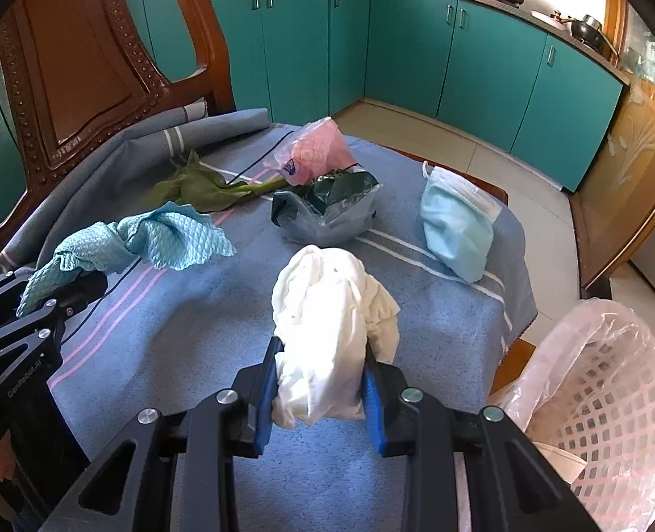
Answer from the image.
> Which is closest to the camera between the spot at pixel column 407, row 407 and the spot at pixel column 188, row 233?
The spot at pixel column 407, row 407
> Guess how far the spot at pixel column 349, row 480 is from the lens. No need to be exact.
About 11 cm
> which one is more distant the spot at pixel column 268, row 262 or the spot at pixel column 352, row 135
The spot at pixel column 352, row 135
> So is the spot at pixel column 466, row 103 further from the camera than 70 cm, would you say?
Yes
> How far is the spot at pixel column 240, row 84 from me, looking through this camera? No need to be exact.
About 69 cm
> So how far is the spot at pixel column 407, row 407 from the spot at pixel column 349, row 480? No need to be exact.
About 8 cm
